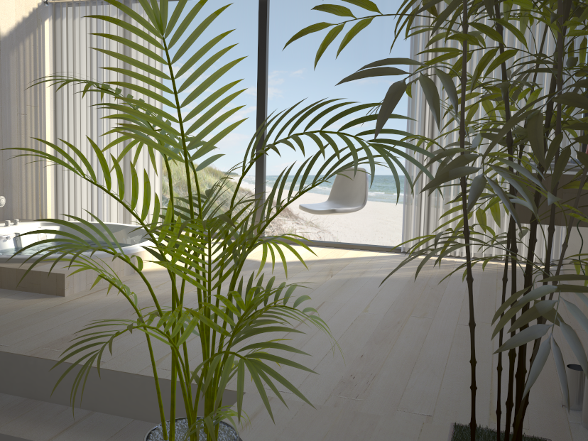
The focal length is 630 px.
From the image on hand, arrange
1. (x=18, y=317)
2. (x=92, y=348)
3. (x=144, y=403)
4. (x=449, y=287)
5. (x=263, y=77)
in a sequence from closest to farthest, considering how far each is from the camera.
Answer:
(x=144, y=403)
(x=92, y=348)
(x=18, y=317)
(x=449, y=287)
(x=263, y=77)

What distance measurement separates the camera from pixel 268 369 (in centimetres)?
120

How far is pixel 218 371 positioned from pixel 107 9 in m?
4.86

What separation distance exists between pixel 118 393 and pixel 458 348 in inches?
55.4

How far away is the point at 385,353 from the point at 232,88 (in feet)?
42.7

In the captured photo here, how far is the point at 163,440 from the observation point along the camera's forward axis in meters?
1.38

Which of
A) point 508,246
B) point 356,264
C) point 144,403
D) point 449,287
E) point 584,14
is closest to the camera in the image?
point 584,14

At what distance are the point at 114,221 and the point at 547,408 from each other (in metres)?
4.35

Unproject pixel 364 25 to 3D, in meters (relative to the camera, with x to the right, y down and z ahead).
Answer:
(0.13, -0.36, 1.14)

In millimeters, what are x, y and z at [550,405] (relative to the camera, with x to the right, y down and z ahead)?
(861, 620, 2157)

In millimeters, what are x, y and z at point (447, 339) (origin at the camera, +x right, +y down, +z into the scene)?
(682, 528, 2839)

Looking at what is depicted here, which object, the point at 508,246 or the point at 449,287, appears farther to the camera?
the point at 449,287

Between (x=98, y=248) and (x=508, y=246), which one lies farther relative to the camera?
(x=508, y=246)

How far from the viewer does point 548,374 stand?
2.44 m

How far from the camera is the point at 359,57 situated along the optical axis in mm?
14966

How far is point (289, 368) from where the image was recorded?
2412 millimetres

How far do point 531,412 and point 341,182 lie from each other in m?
2.87

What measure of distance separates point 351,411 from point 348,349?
1.99 feet

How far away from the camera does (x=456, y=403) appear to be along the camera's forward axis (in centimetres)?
214

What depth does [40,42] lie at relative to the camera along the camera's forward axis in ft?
18.3

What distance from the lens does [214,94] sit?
122 centimetres

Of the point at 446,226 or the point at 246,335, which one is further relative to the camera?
the point at 446,226

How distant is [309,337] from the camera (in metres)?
2.80
